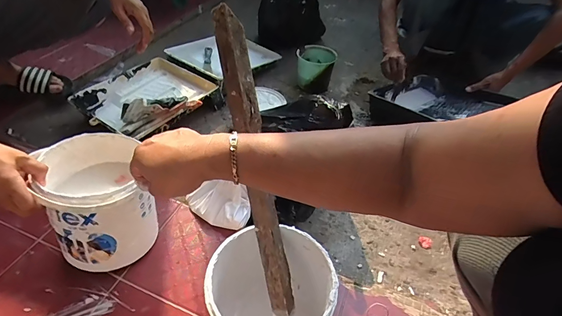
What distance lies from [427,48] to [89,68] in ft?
4.35

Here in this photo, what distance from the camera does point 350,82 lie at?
123.5 centimetres

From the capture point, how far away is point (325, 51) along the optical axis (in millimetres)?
1167

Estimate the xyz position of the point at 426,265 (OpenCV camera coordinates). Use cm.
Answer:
(31.8, 23.6, 73.0)

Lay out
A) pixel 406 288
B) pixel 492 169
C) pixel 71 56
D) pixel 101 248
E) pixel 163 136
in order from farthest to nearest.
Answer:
pixel 71 56 → pixel 406 288 → pixel 101 248 → pixel 163 136 → pixel 492 169

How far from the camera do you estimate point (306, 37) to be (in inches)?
54.22

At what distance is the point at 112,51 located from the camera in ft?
3.91

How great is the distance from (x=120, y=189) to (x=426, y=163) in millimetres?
447

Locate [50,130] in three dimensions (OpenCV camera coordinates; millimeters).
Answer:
(-646, -76, 936)

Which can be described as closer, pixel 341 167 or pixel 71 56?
pixel 341 167

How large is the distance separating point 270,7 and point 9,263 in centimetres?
108.0

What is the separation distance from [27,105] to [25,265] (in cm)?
54.5

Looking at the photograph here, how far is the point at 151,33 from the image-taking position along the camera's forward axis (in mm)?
776

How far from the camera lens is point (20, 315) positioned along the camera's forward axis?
56.4 cm

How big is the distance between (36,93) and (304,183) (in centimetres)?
98.5

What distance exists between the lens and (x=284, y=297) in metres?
0.51

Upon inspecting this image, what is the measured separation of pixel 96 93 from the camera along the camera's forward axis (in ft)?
3.29

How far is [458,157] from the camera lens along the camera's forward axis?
270 millimetres

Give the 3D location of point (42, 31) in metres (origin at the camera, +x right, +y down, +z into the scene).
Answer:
(-0.602, -0.319, 0.842)

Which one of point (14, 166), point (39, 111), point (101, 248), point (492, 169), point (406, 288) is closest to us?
point (492, 169)

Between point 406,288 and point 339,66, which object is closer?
point 406,288

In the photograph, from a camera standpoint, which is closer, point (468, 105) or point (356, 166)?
point (356, 166)

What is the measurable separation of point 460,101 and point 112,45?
1.18 m
